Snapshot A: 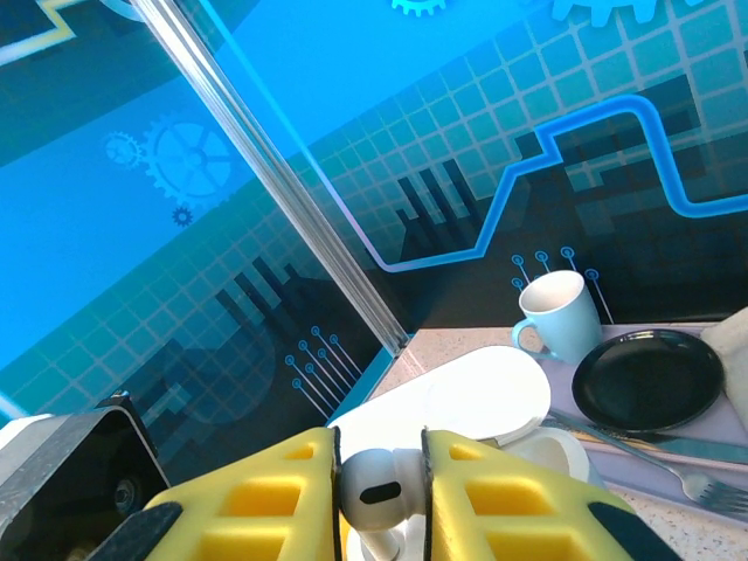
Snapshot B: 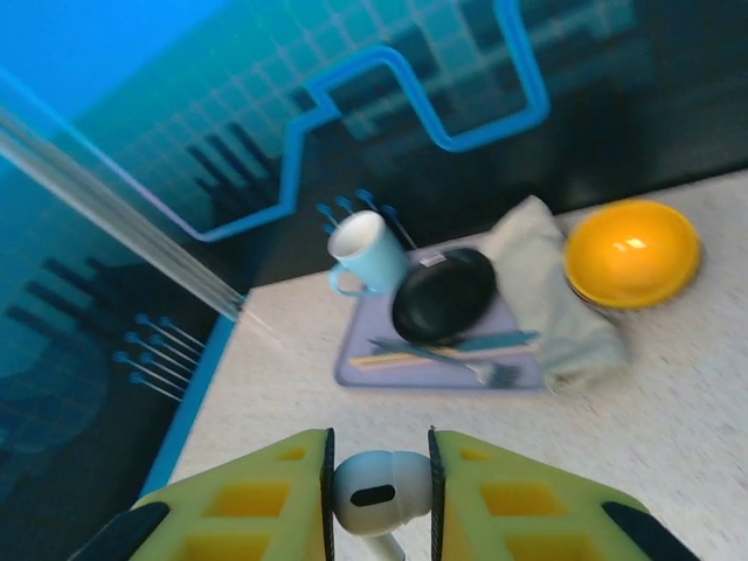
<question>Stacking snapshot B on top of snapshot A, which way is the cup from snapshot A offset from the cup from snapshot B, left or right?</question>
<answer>right</answer>
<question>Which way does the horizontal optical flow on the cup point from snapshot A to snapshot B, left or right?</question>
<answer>left</answer>
